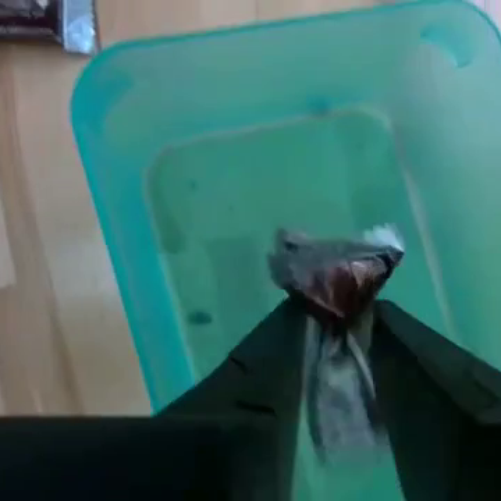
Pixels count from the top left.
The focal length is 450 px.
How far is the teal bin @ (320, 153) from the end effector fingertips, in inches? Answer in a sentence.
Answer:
The separation between the fingertips and the teal bin @ (320, 153) measures 3.9 in.
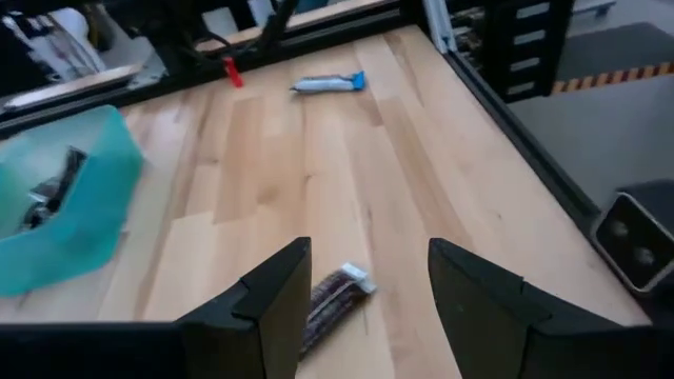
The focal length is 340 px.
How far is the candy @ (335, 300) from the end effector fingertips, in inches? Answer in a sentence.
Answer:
The separation between the fingertips and the candy @ (335, 300) measures 4.8 in.
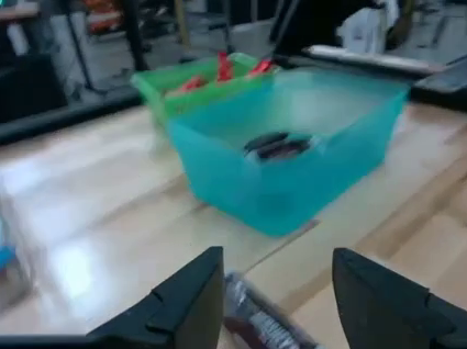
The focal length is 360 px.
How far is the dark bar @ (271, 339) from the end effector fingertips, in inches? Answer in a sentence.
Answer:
The separation between the fingertips and the dark bar @ (271, 339) measures 3.5 in.
